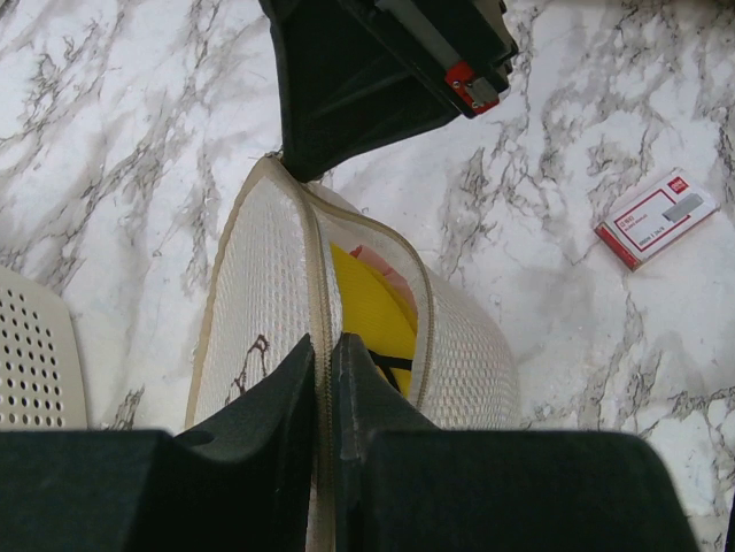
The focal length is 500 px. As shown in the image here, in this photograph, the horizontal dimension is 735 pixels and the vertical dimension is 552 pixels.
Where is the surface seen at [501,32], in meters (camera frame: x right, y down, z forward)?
(0.035, -0.064, 0.133)

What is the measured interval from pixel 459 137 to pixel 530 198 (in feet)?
0.24

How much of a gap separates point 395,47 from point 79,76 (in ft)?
1.44

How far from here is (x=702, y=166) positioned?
359mm

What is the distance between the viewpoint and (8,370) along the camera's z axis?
0.28 m

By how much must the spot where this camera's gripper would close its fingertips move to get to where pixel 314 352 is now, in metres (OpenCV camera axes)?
(-0.002, -0.001, -0.025)

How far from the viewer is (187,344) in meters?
0.36

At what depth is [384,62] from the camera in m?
0.16

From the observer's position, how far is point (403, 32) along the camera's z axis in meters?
0.13

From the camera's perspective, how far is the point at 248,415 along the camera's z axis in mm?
83

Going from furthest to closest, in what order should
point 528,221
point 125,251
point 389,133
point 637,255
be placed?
point 125,251, point 528,221, point 637,255, point 389,133

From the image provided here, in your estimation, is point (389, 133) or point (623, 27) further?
point (623, 27)

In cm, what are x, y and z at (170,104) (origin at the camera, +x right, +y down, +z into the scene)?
(-17.2, -15.0, 43.0)

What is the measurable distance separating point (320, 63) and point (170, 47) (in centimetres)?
36.1

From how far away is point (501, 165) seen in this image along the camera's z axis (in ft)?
1.24

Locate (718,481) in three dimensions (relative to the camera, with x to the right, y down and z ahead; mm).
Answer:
(207, 121, 296)

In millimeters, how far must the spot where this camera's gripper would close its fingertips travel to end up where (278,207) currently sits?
68

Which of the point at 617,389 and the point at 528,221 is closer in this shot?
the point at 617,389

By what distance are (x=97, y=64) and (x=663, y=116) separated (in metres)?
0.48

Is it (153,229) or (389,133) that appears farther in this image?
(153,229)

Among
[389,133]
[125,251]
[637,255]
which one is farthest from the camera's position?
[125,251]

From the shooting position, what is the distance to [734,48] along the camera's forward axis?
1.263ft

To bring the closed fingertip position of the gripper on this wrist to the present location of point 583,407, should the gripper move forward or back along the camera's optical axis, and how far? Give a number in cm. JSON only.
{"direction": "forward", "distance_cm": 16.8}

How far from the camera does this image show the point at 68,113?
0.44 meters

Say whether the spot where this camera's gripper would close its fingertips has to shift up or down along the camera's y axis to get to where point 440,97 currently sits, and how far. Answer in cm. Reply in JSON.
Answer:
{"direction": "up", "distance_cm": 7.7}

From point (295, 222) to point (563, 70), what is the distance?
0.32 metres

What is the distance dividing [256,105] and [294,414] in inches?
15.10
